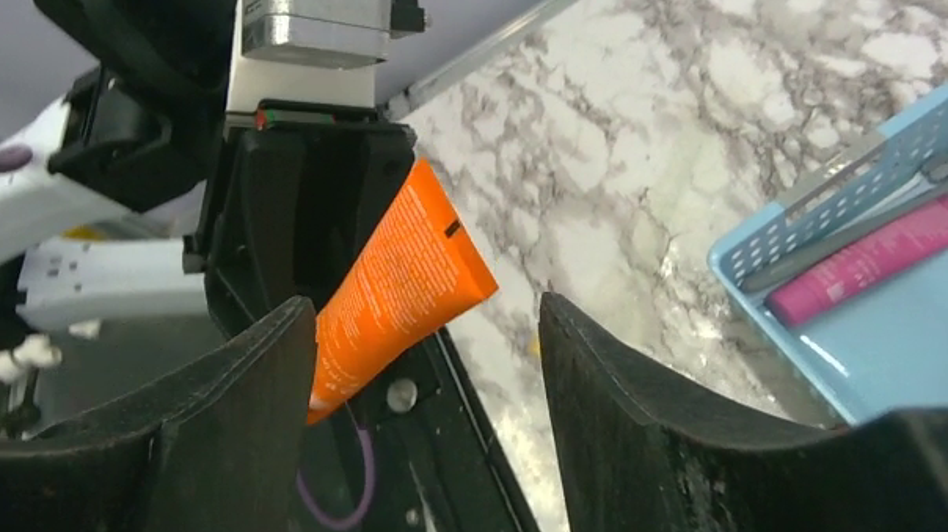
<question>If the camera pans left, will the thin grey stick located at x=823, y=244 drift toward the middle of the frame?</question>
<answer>no</answer>
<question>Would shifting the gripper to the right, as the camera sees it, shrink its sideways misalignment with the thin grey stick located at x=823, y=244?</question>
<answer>yes</answer>
